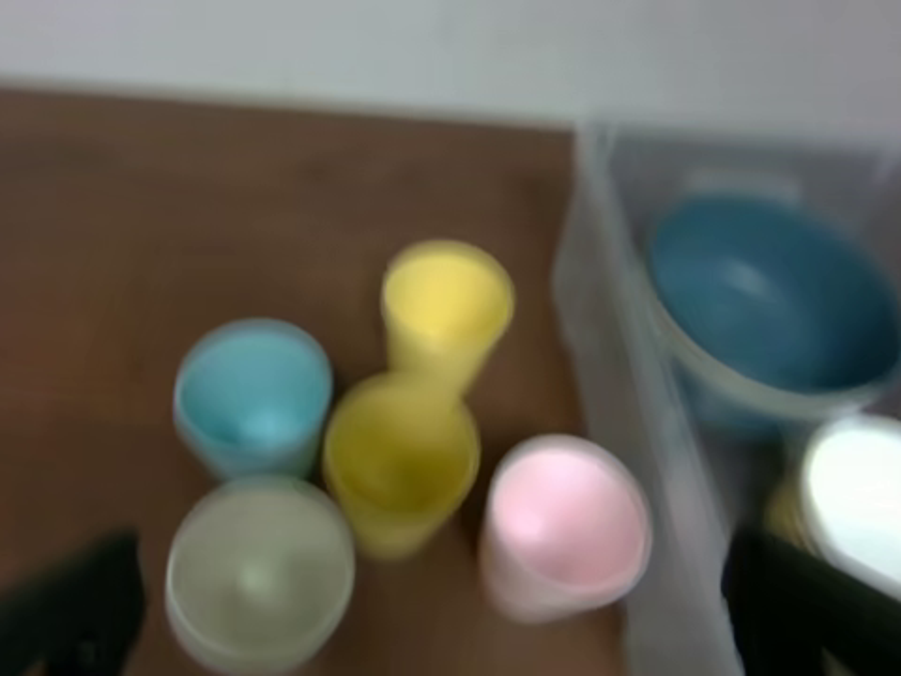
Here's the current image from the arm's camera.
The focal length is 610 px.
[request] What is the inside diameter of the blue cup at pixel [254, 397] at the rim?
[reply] About 6.8 cm
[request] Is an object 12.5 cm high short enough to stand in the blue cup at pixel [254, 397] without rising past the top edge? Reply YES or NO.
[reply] NO
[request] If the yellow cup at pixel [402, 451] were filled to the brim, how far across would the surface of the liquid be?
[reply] About 6.8 cm
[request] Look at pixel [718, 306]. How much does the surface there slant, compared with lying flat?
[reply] About 29 deg
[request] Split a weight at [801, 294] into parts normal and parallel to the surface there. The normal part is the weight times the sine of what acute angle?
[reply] About 22 deg
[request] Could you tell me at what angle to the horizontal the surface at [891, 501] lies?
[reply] About 69 deg
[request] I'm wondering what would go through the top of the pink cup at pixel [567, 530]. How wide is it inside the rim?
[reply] About 6.7 cm
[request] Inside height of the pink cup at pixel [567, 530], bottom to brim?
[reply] About 8.5 cm
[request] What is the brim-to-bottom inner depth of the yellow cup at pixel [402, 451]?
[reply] About 7.8 cm
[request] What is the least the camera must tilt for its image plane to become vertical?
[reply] About 54 deg
